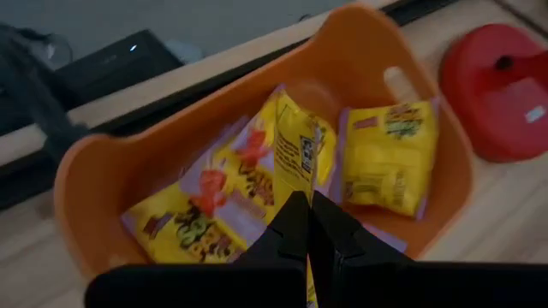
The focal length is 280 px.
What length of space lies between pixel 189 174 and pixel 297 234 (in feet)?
0.358

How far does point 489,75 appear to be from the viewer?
10.53 inches

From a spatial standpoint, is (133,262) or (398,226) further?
(398,226)

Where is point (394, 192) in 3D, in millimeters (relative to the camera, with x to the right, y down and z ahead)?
(78, 24, 182)

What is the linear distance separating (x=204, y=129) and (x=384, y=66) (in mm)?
129

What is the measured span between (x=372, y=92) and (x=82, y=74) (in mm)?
549

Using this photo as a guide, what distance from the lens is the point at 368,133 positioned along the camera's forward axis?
0.659ft

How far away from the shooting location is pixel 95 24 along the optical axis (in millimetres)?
972

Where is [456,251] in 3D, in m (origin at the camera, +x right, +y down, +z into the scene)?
(0.171, 0.090, 0.259)

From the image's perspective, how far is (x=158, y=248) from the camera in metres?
0.155

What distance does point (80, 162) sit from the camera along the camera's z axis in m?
0.115

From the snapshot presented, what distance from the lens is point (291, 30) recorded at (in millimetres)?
241

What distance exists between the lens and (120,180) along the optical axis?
0.150m

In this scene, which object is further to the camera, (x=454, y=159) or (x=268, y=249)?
(x=454, y=159)

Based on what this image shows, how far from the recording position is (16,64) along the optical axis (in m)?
0.143

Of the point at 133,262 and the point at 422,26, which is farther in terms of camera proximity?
the point at 422,26

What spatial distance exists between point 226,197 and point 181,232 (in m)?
0.032

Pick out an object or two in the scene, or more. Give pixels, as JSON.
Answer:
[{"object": "yellow packet", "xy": [294, 154]}]
